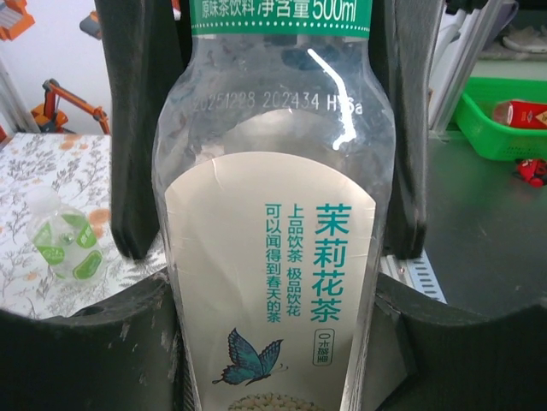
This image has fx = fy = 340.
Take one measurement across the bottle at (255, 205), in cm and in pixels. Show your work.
Real size ~ 5.5 cm
Endpoints: (157, 205), (386, 205)
Size in pixels = 386 - 157 = 229 px
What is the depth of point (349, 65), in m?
0.073
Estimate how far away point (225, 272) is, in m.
0.081
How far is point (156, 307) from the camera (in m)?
0.084
